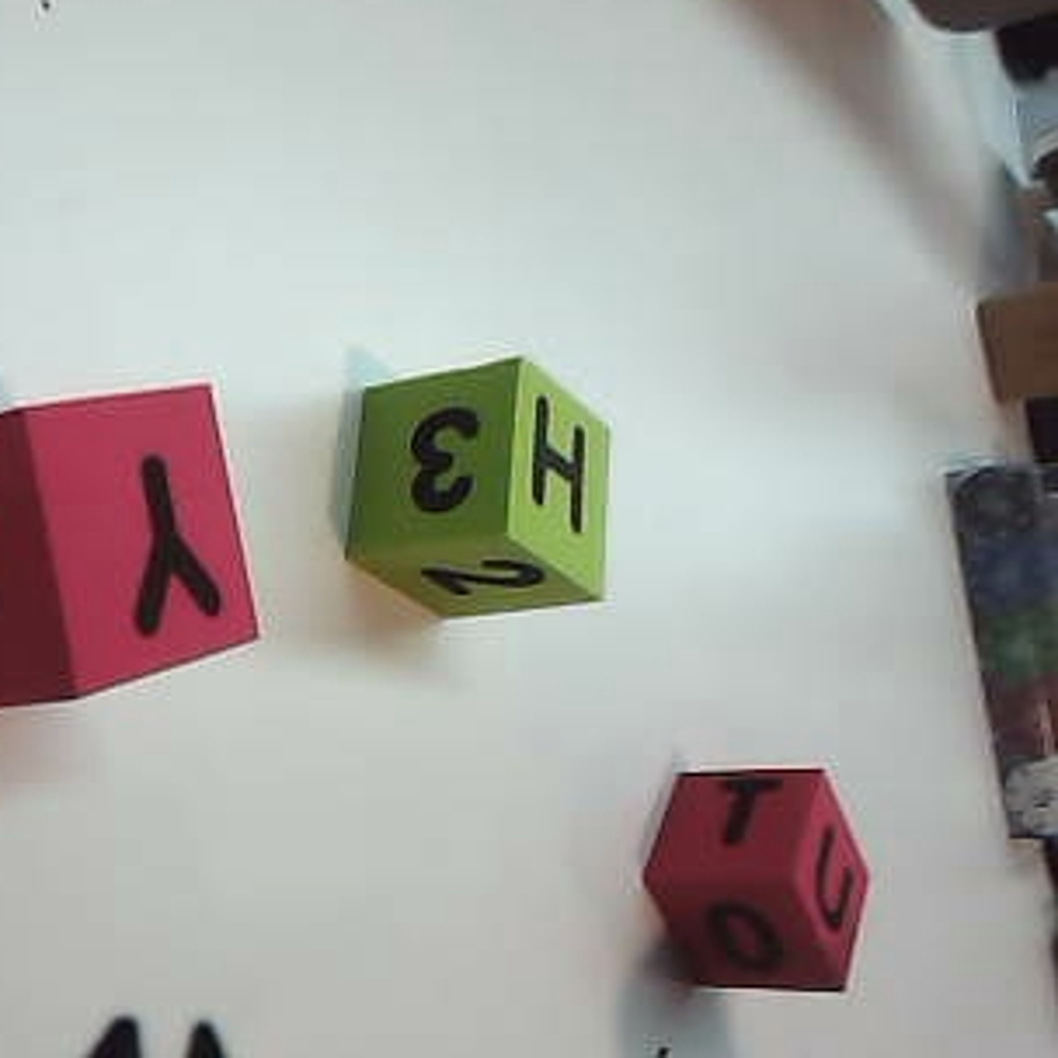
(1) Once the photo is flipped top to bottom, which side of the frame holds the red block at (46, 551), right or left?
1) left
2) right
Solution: 1
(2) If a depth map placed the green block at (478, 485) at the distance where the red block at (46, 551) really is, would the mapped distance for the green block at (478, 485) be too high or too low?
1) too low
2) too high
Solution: 1
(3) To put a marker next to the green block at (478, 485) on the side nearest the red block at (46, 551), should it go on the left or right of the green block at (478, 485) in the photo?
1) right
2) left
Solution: 2
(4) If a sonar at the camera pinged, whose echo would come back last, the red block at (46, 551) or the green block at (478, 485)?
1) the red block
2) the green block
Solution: 2
